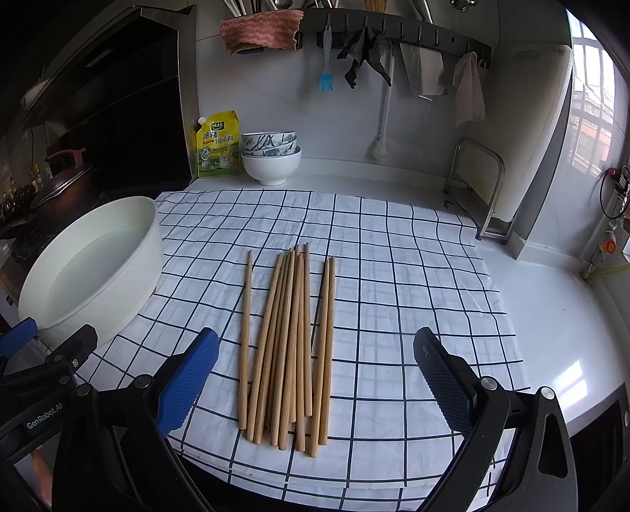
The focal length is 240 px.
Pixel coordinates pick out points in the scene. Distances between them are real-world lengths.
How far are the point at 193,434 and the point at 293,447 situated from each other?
0.285 feet

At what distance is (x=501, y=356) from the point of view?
0.690ft

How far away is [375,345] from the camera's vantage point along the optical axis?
234 millimetres

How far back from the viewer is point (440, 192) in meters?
0.541

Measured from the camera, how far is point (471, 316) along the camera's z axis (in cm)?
25.7

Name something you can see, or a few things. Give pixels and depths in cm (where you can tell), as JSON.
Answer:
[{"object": "wall rail", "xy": [393, 30]}, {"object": "metal rack", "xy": [478, 189], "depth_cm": 39.2}, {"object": "white checked cloth", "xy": [393, 283], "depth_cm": 30.0}, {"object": "yellow pouch", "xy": [217, 143], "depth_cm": 52.6}]

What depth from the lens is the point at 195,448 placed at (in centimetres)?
14.3

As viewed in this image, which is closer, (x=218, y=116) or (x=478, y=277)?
(x=478, y=277)

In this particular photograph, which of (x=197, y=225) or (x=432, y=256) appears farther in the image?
(x=197, y=225)

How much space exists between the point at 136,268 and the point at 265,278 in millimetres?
160

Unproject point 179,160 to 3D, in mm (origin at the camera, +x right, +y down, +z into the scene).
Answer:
(-349, -278, 502)

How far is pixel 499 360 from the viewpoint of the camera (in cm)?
20.7

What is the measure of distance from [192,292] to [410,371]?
26.6cm

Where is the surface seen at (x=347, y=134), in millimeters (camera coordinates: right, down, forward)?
(75, -319, 507)

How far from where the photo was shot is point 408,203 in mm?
481

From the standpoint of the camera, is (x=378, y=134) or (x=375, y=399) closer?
(x=375, y=399)

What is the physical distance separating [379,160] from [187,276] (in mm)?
491

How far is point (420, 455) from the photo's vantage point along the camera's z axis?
0.145 metres
